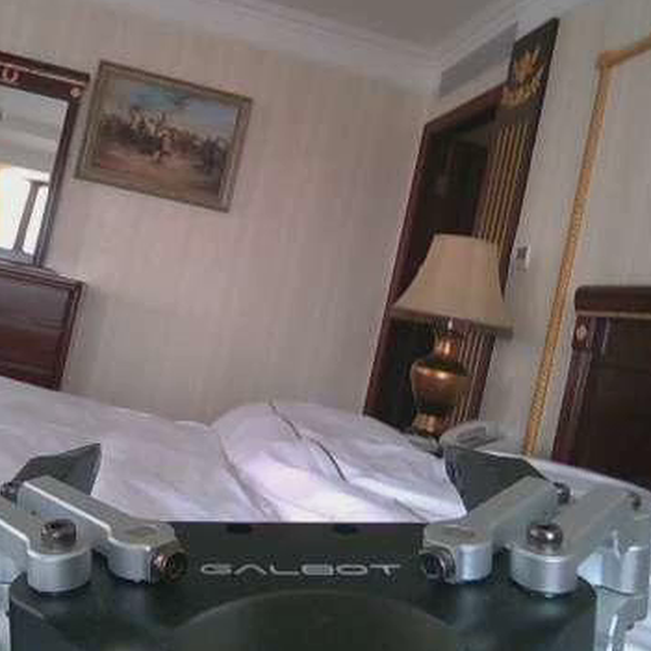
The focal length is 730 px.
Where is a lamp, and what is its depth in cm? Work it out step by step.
Position in the image: (453, 292)
Edge pixels: (437, 234), (464, 397)
Size in the image = sqrt((464 - 437)**2 + (397 - 234)**2) = 165 px
Physical size ~ 57.9 cm
Depth = focal length * physical size / size in the image = 730 * 57.9 / 165 = 256.2 cm
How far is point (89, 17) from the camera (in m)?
3.571
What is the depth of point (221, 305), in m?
3.677
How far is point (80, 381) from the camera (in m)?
3.570
